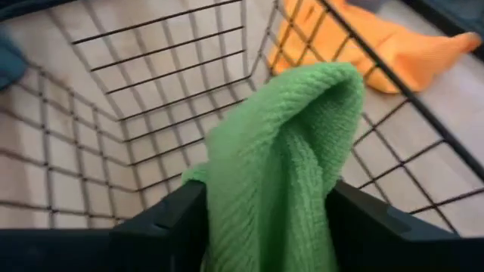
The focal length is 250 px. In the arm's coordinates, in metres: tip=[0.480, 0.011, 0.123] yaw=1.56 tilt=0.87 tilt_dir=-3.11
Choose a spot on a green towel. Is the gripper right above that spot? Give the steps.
Green towel: at (276, 121)
Spot straight below the gripper: (267, 178)
Gap right in the image ≈ 0.001 m
Gap up in the image ≈ 0.001 m
Image right, in the arm's axes = (cos(yaw), sin(yaw)) = (cos(1.56), sin(1.56)) = (0.011, 1.000)
Image up, in the arm's axes = (-sin(yaw), cos(yaw)) = (-1.000, 0.011)
Move = gap right × image right + gap up × image up = 0.001 × (0.011, 1.000) + 0.001 × (-1.000, 0.011) = (-0.001, 0.001) m
Goal = tip + move = (0.480, 0.011) + (-0.001, 0.001) = (0.479, 0.012) m
Length of the move = √((-0.001)² + 0.001²) = 0.001 m
Lined up (within 0.02 m)? 0.001 < 0.02, so yes
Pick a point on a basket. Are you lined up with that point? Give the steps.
Basket: at (110, 115)
Spot straight below the gripper: (267, 178)
Gap right in the image ≈ -0.160 m
Gap up in the image ≈ 0.109 m
Image right, in the arm's axes = (cos(yaw), sin(yaw)) = (cos(1.56), sin(1.56)) = (0.011, 1.000)
Image up, in the arm's axes = (-sin(yaw), cos(yaw)) = (-1.000, 0.011)
Move = gap right × image right + gap up × image up = -0.160 × (0.011, 1.000) + 0.109 × (-1.000, 0.011) = (-0.111, -0.159) m
Goal = tip + move = (0.480, 0.011) + (-0.111, -0.159) = (0.369, -0.148) m
Length of the move = √((-0.111)² + (-0.159)²) = 0.194 m
Lined up (within 0.02 m)? 0.194 ≥ 0.02, so no
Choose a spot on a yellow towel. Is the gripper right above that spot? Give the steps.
Yellow towel: at (419, 55)
Spot straight below the gripper: (267, 178)
Gap right in the image ≈ 0.180 m
Gap up in the image ≈ 0.175 m
Image right, in the arm's axes = (cos(yaw), sin(yaw)) = (cos(1.56), sin(1.56)) = (0.011, 1.000)
Image up, in the arm's axes = (-sin(yaw), cos(yaw)) = (-1.000, 0.011)
Move = gap right × image right + gap up × image up = 0.180 × (0.011, 1.000) + 0.175 × (-1.000, 0.011) = (-0.173, 0.182) m
Goal = tip + move = (0.480, 0.011) + (-0.173, 0.182) = (0.307, 0.193) m
Length of the move = √((-0.173)² + 0.182²) = 0.251 m
Lined up (within 0.02 m)? 0.251 ≥ 0.02, so no
